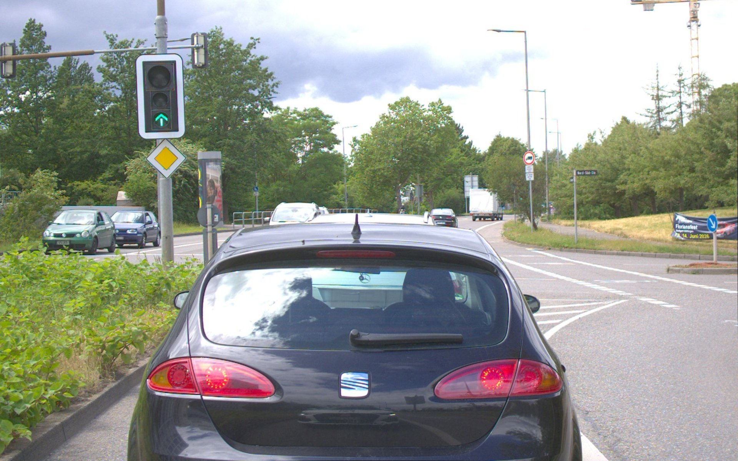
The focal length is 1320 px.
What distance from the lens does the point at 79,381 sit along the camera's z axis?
8.90m

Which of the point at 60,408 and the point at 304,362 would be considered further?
the point at 60,408

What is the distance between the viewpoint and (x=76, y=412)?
8849 millimetres

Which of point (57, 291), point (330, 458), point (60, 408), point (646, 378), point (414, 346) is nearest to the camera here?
point (330, 458)

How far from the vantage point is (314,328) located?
17.6 feet

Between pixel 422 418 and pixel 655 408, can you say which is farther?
pixel 655 408

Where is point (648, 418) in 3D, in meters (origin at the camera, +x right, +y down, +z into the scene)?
(2.09, 1.43, 9.78)

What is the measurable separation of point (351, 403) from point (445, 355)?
397mm

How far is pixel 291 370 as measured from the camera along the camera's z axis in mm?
4668

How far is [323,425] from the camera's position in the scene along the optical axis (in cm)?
445

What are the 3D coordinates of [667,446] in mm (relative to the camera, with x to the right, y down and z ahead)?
(1974, 1440, 8635)

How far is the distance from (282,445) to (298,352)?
1.79 ft

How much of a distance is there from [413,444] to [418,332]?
0.84 m

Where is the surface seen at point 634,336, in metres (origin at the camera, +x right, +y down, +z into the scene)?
(3.28, 1.35, 16.13)

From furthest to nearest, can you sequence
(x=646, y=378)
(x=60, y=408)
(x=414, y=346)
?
(x=646, y=378) > (x=60, y=408) > (x=414, y=346)

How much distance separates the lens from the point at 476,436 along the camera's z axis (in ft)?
15.4

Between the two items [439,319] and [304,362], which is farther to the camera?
[439,319]

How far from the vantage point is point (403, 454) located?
15.0ft

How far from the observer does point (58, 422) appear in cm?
860

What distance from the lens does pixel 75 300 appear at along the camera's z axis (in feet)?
46.2

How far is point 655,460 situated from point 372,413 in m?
4.11

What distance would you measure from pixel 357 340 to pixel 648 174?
75.5m

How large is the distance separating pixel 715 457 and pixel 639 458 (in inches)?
20.1
